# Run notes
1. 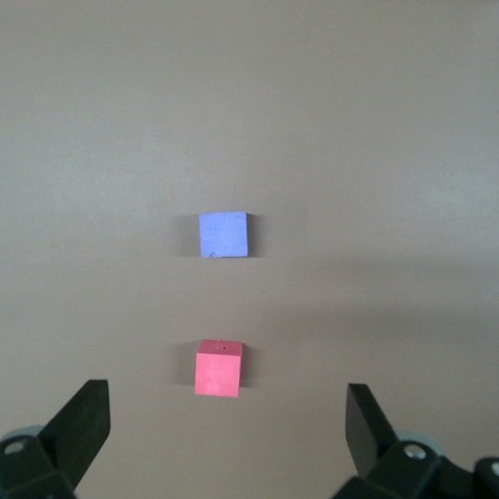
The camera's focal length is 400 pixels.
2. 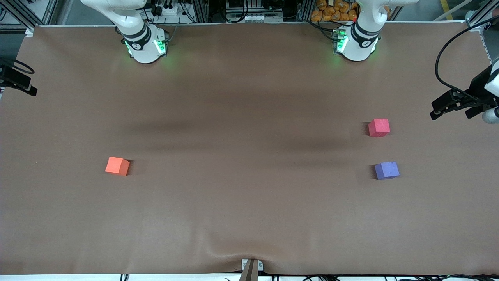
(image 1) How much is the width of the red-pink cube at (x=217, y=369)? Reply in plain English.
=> The red-pink cube at (x=217, y=369): about 6.3 cm.
